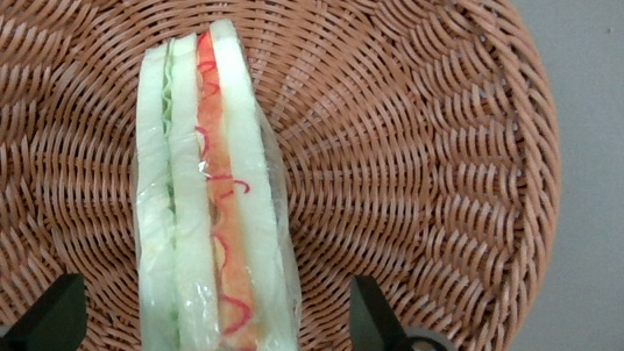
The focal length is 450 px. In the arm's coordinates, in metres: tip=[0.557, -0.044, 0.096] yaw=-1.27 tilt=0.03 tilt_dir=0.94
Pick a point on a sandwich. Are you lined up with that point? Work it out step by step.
Sandwich: at (214, 226)
Going straight down, the gripper lands at: (221, 282)
Error right in the image ≈ -0.001 m
Error up in the image ≈ 0.024 m
Image right, in the arm's axes = (cos(yaw), sin(yaw)) = (cos(-1.27), sin(-1.27)) = (0.296, -0.955)
Image up, in the arm's axes = (-sin(yaw), cos(yaw)) = (0.955, 0.296)
Move = error right × image right + error up × image up = -0.001 × (0.296, -0.955) + 0.024 × (0.955, 0.296) = (0.023, 0.008) m
New position = tip + move = (0.557, -0.044) + (0.023, 0.008) = (0.580, -0.036) m
Distance to move = √(0.023² + 0.008²) = 0.024 m
Lined up (within 0.02 m)? 0.024 ≥ 0.02, so no
